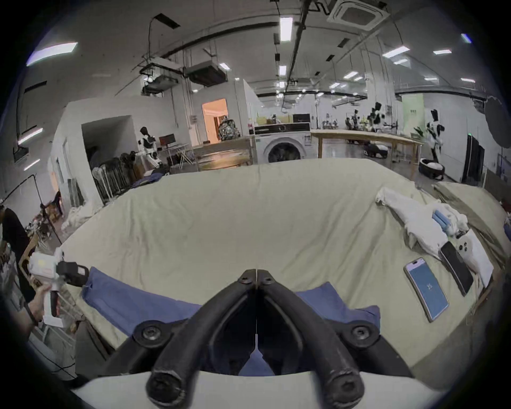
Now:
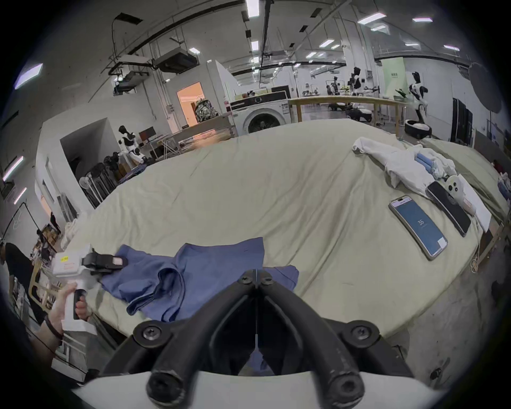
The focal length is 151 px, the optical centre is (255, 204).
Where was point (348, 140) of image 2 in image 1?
[371, 188]
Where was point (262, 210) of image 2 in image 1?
[285, 262]
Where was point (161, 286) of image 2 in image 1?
hidden
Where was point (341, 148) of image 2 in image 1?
[364, 197]
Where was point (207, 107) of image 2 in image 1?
[231, 127]
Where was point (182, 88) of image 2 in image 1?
[208, 102]
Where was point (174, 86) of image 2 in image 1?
[200, 98]
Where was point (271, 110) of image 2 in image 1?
[293, 140]
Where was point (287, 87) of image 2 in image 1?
[308, 115]
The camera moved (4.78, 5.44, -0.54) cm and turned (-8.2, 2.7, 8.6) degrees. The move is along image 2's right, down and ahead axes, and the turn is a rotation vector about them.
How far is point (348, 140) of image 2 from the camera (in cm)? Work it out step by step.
In image 1: (371, 188)
Lens distortion: too large to triangulate
Depth by eye ≈ 53.2 cm
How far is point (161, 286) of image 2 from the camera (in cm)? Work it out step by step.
In image 1: hidden, so can't triangulate
Depth by eye ≈ 20.2 cm
